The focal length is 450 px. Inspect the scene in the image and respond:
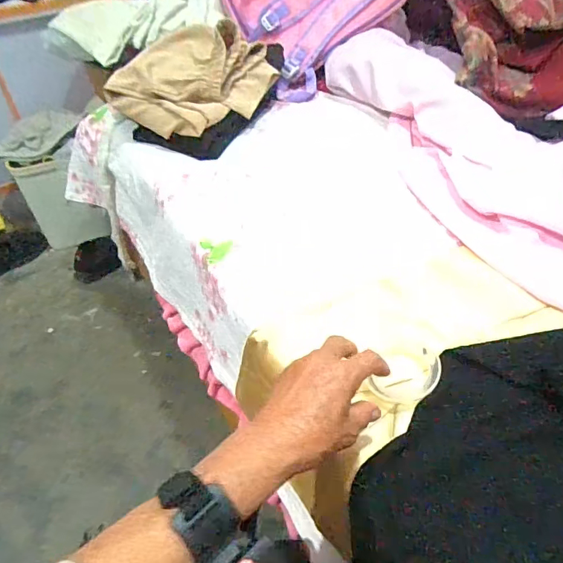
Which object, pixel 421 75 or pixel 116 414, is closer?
pixel 421 75

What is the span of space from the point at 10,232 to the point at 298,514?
1325 mm

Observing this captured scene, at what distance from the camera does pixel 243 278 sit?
60.3 centimetres

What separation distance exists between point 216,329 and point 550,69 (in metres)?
0.725

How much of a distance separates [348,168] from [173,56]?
438 millimetres

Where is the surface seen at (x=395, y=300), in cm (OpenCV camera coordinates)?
(14.5, 2.4, 56.9)

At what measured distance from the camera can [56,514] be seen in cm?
81.3

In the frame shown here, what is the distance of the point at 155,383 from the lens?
107.0cm

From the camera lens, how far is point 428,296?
1.853 feet

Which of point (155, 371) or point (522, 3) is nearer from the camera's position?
point (522, 3)

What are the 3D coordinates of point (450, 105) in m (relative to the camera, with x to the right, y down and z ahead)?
(0.294, -0.306, 0.783)

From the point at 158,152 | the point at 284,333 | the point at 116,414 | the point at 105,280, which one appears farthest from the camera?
the point at 105,280

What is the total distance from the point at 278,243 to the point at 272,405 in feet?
1.069

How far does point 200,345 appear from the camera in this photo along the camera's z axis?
78.1 cm

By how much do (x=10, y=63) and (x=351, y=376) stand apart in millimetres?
1453

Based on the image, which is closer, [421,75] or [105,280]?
[421,75]

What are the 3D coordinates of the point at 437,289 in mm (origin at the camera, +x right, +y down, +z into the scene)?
(196, 10, 569)

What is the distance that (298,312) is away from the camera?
0.568 m

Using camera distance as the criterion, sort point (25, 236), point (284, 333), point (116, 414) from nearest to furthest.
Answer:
point (284, 333) → point (116, 414) → point (25, 236)

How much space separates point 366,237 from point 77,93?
1.283 meters

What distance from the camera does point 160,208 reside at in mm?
747

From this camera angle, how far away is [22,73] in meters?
1.349

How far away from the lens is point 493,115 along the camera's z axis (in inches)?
29.65
